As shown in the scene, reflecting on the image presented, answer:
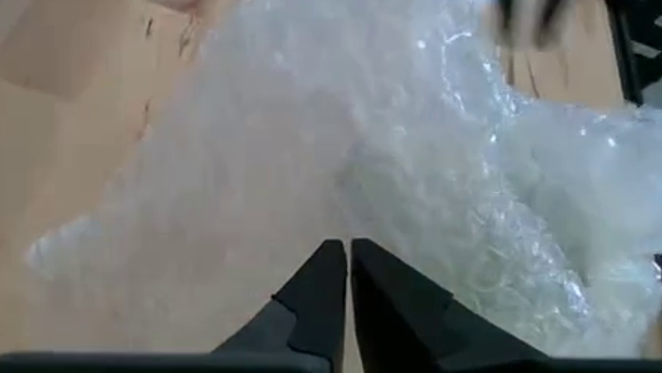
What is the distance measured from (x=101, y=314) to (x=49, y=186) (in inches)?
2.76

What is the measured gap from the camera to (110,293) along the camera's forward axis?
0.217m

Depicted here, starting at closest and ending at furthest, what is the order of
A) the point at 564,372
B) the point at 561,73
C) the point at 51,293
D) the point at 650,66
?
the point at 564,372
the point at 51,293
the point at 561,73
the point at 650,66

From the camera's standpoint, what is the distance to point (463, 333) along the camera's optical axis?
2.61 inches

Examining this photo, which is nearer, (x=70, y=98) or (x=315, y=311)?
(x=315, y=311)

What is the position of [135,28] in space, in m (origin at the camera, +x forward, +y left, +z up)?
(0.284, 0.119, 0.096)

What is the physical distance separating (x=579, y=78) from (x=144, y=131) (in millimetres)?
339

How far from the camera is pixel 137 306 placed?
0.714ft

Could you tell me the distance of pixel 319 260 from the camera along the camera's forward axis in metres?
0.094

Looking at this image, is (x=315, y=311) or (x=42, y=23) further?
(x=42, y=23)

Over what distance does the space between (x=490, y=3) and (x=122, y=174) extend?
12.70 inches

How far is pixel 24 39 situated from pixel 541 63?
365 millimetres

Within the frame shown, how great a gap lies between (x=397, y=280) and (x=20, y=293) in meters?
0.194

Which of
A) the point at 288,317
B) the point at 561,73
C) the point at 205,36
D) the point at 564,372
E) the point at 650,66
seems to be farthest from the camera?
the point at 650,66

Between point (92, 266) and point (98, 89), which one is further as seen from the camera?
point (98, 89)

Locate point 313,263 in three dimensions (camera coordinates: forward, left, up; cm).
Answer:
(9.2, 0.3, -1.5)

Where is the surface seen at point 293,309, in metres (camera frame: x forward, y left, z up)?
(0.073, 0.006, -0.019)

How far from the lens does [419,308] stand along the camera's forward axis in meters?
0.074

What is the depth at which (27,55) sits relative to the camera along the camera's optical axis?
0.253 m

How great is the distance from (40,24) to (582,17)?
43.1 cm

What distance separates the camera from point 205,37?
11.76 inches

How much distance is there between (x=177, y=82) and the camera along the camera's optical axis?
27.8 centimetres

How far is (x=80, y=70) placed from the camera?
10.25 inches
